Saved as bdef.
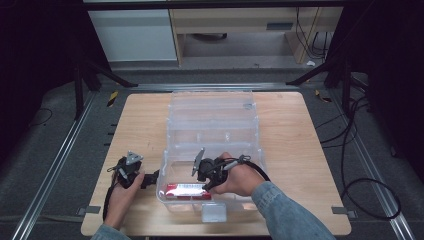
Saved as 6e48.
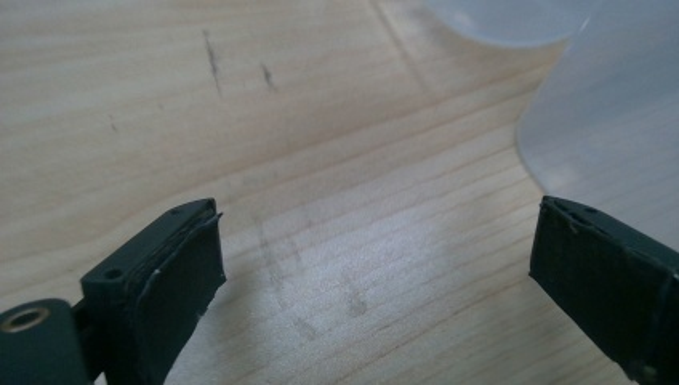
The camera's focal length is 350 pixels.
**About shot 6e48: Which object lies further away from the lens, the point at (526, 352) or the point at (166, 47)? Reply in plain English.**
I'd go with the point at (166, 47).

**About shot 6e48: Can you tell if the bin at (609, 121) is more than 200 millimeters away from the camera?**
no

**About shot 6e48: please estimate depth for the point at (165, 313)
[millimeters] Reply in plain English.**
The camera is 66 millimeters from the point at (165, 313).

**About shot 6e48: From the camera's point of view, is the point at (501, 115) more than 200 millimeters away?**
no

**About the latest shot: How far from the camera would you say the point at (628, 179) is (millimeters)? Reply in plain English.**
125 millimeters.

